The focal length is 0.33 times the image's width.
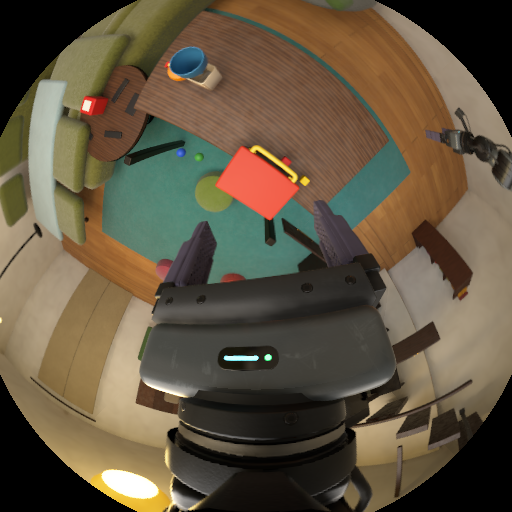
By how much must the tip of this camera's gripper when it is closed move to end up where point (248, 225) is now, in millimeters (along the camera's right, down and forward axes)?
(-81, -279, 1552)

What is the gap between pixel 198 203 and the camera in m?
1.416

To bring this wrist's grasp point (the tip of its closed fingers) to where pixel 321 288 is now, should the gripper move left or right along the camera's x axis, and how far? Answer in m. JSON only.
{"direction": "right", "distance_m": 0.019}

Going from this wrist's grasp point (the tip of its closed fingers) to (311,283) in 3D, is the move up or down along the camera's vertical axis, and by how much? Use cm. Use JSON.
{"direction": "down", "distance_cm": 4.0}

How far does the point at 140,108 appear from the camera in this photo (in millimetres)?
401

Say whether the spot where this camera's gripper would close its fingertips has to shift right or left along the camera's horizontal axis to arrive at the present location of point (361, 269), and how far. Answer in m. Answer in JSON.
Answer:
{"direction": "right", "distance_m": 0.038}

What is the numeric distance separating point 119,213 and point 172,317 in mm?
2285

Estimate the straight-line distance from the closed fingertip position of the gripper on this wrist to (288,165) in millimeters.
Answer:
548

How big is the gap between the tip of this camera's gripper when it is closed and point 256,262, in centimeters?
189.4

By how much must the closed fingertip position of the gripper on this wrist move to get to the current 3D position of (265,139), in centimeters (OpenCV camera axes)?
(3.1, -41.5, 39.2)

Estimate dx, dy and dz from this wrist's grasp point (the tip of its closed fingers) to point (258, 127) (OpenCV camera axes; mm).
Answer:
(4, -452, 360)

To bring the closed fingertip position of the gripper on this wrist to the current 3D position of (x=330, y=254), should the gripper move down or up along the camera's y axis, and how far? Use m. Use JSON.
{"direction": "down", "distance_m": 0.029}

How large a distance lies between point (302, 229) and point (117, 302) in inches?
132.73

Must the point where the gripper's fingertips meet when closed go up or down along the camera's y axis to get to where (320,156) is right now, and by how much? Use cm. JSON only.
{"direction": "up", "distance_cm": 37.3}

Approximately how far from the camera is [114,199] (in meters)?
1.436

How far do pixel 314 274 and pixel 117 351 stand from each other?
3516 millimetres

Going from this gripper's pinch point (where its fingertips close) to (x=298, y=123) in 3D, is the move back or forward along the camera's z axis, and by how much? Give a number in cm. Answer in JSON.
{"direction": "forward", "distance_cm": 34.0}

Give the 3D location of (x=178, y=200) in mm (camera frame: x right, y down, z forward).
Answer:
(-771, -552, 1509)

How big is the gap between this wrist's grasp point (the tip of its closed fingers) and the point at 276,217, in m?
1.536

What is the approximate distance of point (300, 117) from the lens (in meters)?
0.473
